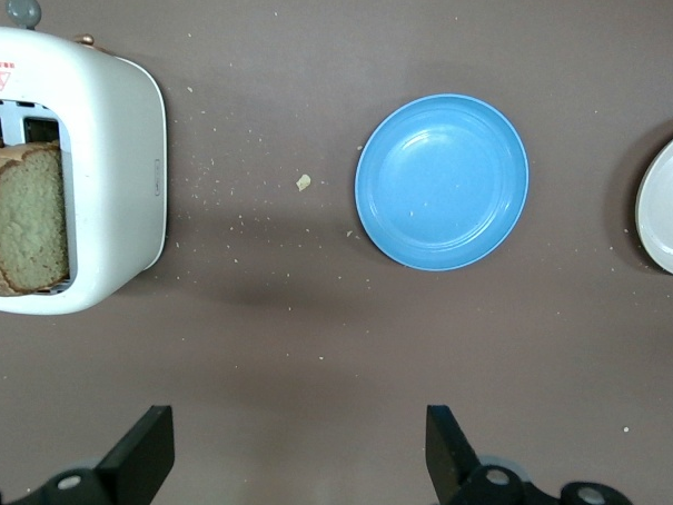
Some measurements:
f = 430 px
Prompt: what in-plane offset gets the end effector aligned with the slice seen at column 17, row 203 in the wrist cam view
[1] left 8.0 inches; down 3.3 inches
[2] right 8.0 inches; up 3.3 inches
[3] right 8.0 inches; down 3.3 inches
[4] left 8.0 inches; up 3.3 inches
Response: 4

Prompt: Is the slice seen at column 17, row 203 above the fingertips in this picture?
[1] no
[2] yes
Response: 2

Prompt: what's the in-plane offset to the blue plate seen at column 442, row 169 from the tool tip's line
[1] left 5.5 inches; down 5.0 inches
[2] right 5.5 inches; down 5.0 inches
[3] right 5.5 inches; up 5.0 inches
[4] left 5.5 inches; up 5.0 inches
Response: 3

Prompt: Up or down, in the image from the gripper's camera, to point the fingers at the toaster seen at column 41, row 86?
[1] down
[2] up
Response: 2

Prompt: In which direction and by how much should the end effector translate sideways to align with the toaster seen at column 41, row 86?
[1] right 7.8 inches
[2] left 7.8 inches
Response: 2

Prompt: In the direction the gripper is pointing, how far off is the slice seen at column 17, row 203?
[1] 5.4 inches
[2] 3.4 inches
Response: 1

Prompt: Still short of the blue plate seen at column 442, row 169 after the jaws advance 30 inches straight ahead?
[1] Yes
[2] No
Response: 2

